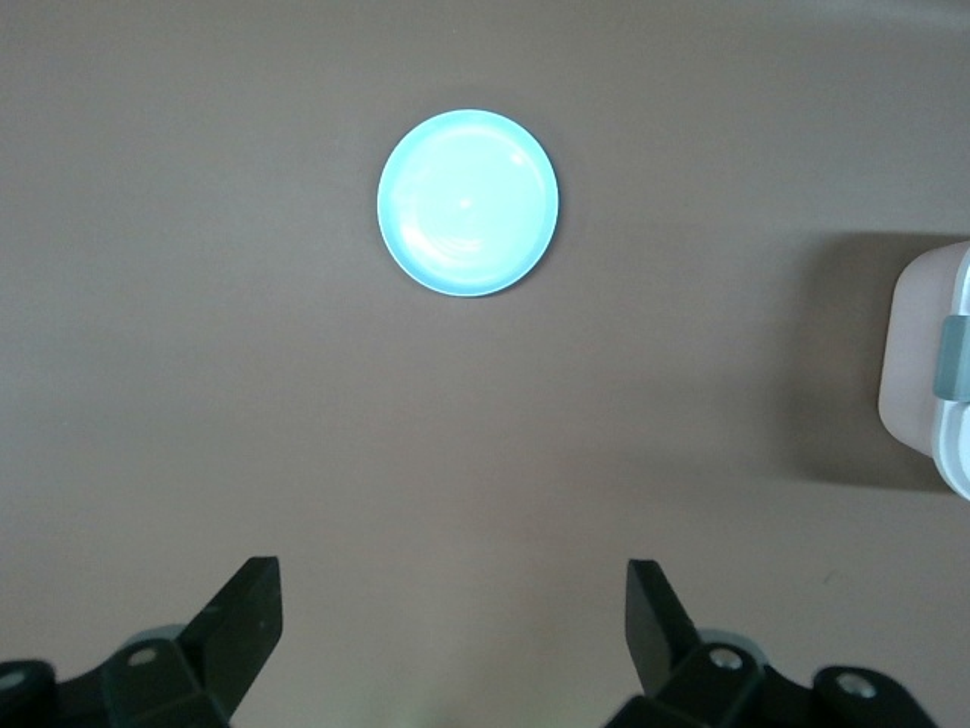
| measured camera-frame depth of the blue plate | 60.6 centimeters. |
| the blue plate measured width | 18.8 centimeters. |
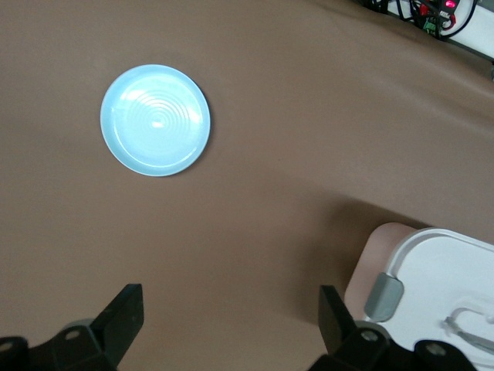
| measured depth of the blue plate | 51.5 centimeters. |
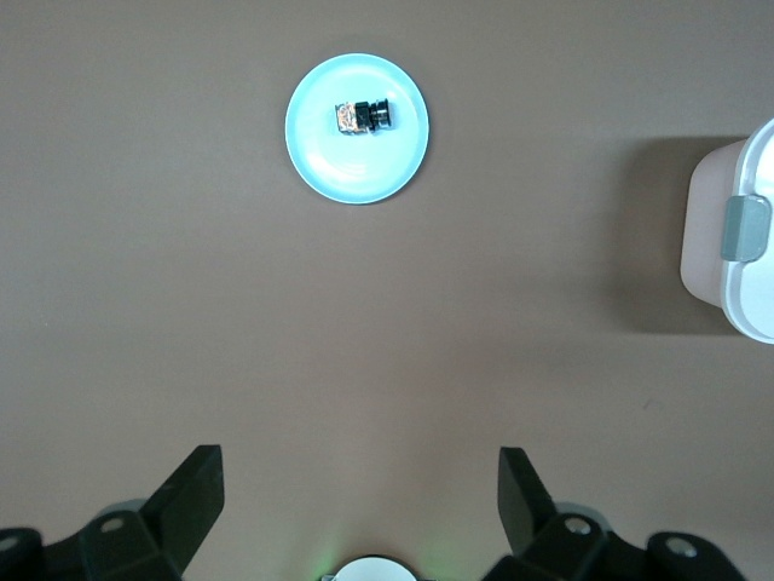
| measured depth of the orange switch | 59.0 centimeters. |
